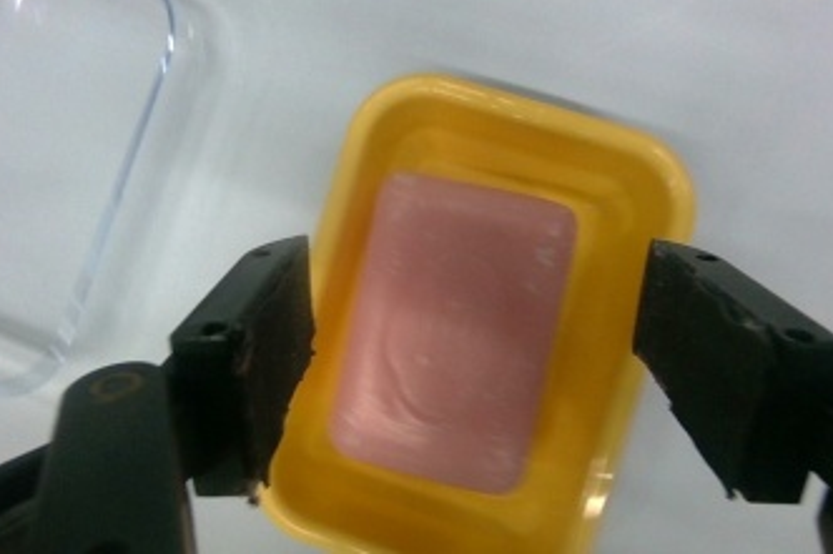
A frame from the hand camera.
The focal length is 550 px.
* **the pink soap bar real-world length:** 2.9in
* **the pink soap bar est. width:** 1.9in
